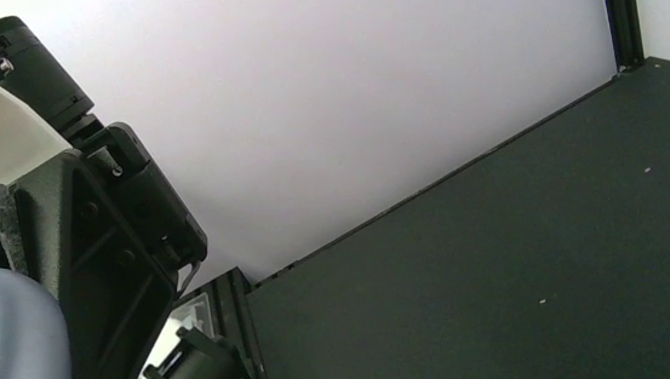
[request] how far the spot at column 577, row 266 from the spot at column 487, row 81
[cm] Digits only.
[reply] 36.0
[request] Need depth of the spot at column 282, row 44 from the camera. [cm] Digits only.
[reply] 71.5
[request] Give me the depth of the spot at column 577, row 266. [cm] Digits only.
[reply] 57.9
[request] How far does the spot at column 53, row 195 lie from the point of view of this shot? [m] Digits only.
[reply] 0.165
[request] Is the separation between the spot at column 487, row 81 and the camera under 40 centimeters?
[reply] nope
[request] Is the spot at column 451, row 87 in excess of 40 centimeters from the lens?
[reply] yep
